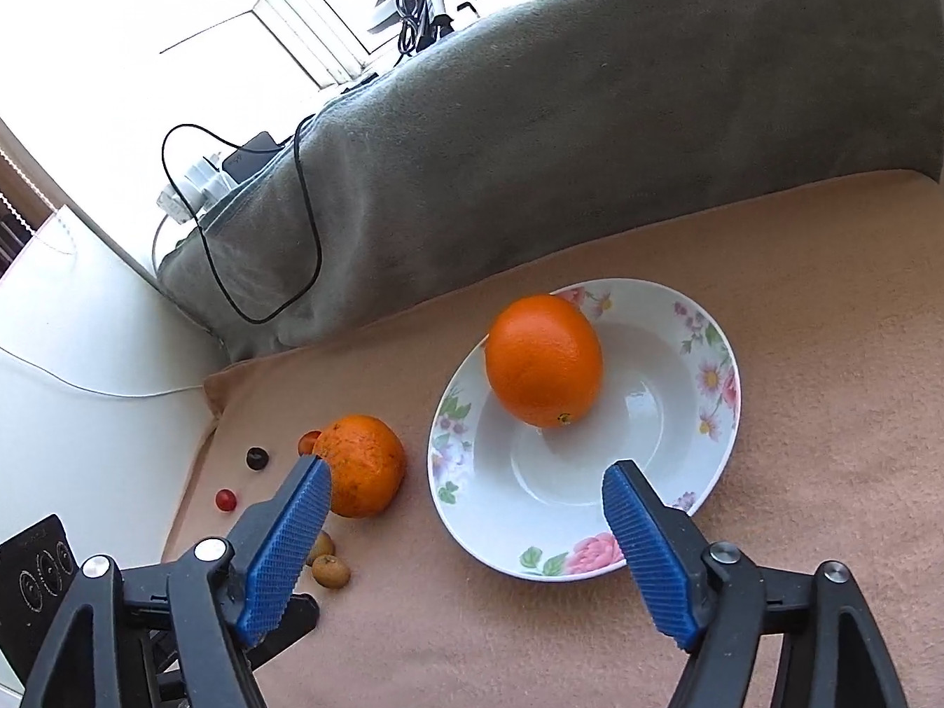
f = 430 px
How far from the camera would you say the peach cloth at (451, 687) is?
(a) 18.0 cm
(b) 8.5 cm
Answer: a
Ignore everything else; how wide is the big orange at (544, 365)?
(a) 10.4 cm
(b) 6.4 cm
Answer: b
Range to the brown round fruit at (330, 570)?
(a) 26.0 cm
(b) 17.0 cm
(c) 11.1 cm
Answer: a
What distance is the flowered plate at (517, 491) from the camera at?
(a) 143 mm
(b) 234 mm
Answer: b
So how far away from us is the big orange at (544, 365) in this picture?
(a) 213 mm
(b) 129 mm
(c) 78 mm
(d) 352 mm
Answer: a
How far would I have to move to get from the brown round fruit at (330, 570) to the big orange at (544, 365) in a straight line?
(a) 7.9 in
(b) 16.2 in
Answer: a
